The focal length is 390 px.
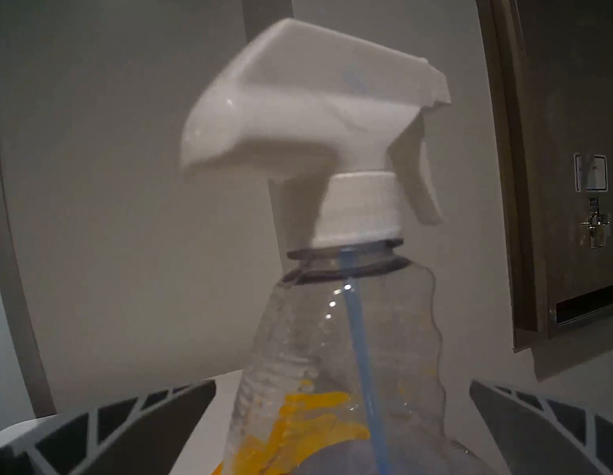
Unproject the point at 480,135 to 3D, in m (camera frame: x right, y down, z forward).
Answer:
(0.245, -0.150, 0.533)

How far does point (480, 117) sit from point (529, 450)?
0.544 m

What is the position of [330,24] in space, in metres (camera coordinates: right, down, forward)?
(0.027, -0.260, 0.469)

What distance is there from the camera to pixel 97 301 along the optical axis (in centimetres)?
63.2

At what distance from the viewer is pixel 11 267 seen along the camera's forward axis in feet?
1.956

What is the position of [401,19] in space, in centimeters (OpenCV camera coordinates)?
(12.1, -28.8, 49.6)

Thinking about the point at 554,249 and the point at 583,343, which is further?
the point at 583,343

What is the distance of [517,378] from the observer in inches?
21.99

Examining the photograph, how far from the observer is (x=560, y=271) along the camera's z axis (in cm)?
51.5

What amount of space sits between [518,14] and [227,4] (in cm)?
48.6

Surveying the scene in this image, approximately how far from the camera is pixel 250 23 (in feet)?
2.140

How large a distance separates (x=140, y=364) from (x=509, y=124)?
2.305 ft

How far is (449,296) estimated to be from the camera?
0.518 meters

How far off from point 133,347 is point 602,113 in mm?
864

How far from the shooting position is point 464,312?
526mm

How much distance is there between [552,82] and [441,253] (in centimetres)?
29.6

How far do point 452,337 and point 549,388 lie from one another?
0.243m

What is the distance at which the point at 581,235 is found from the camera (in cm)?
52.8

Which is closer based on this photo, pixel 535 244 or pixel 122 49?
pixel 535 244

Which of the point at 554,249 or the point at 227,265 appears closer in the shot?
the point at 554,249

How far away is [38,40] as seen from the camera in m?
0.605
